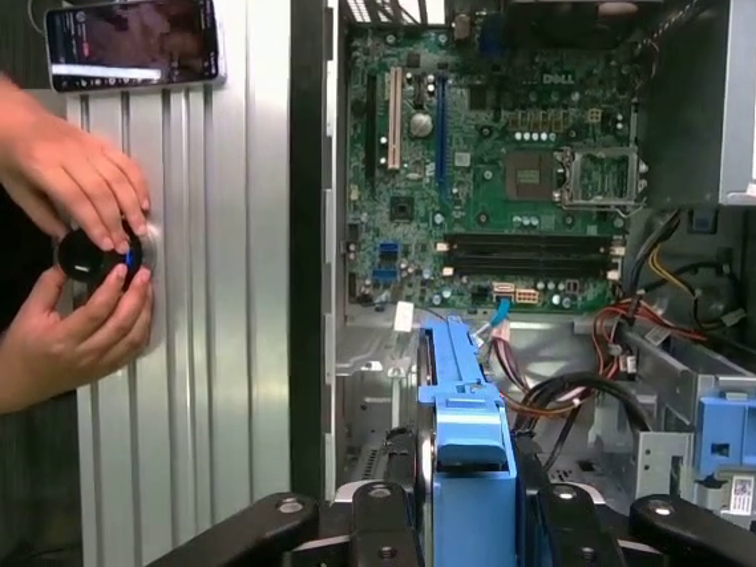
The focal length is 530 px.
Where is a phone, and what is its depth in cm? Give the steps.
Location: (134, 39)
Opposite edges: (128, 1), (136, 87)
Apparent span = √((136 - 128)² + (87 - 1)²) = 86 px
Physical span ≈ 7.6 cm
Distance from the camera = focal length × physical span / apparent span = 530 × 7.6 / 86 = 46.8 cm
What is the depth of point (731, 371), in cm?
36.0
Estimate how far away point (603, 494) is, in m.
0.438
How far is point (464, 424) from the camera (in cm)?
13.4
